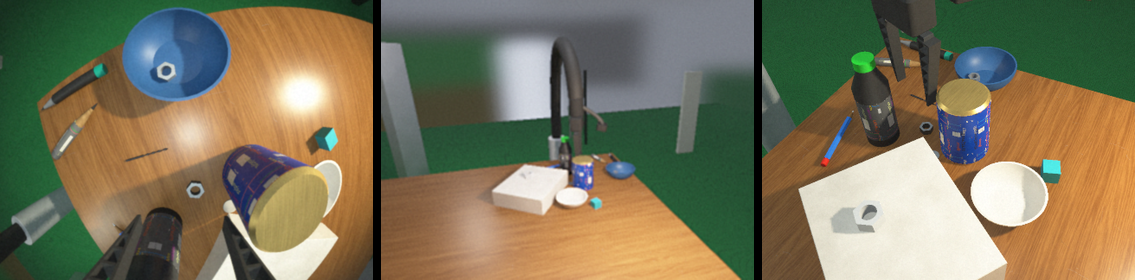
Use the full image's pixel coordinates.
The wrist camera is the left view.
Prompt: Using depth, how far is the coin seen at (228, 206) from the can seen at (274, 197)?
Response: 127mm.

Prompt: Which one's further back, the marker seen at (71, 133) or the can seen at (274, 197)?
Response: The marker.

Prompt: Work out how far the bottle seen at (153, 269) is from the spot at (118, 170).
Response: 135mm.

